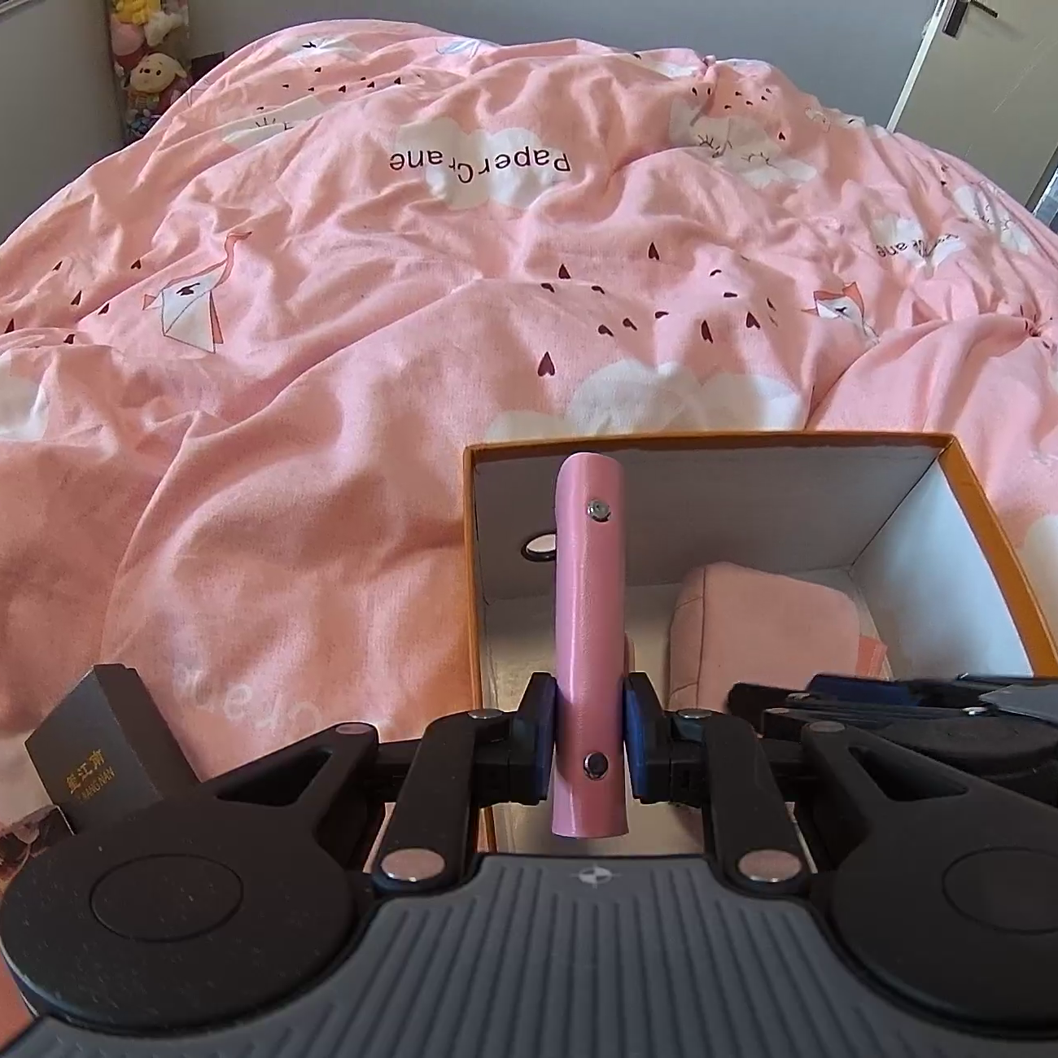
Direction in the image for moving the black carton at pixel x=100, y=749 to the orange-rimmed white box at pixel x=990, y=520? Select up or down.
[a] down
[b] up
[b]

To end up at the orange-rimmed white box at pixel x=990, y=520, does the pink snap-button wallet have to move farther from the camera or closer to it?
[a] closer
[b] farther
[b]

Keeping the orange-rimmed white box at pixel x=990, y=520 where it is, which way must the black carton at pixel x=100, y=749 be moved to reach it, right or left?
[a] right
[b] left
[a]

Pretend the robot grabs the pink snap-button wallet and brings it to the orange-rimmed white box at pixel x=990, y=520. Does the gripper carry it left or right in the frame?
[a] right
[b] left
[a]

